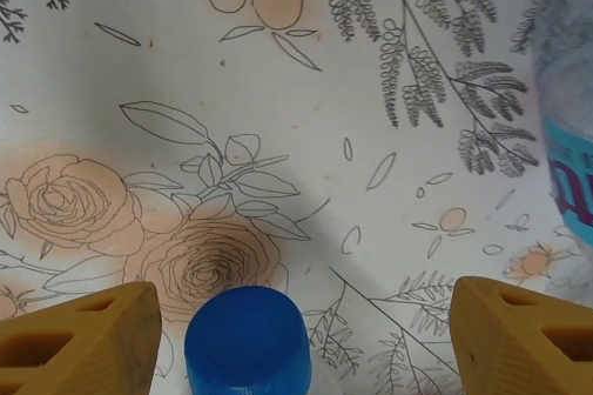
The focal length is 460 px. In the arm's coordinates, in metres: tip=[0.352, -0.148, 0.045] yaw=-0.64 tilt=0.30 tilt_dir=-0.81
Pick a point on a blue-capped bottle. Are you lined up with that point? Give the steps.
Blue-capped bottle: at (247, 353)
Going straight down, the gripper lands at: (266, 203)
Gap right in the image ≈ -0.013 m
Gap up in the image ≈ -0.018 m
Image right, in the arm's axes = (cos(yaw), sin(yaw)) = (cos(-0.64), sin(-0.64)) = (0.802, -0.597)
Image up, in the arm's axes = (-sin(yaw), cos(yaw)) = (0.597, 0.802)
Move = gap right × image right + gap up × image up = -0.013 × (0.802, -0.597) + (-0.018) × (0.597, 0.802) = (-0.021, -0.007) m
Target = tip + move = (0.352, -0.148) + (-0.021, -0.007) = (0.331, -0.155) m
Length of the move = √((-0.021)² + (-0.007)²) = 0.022 m
Lined up (within 0.02 m)? 0.022 ≥ 0.02, so no
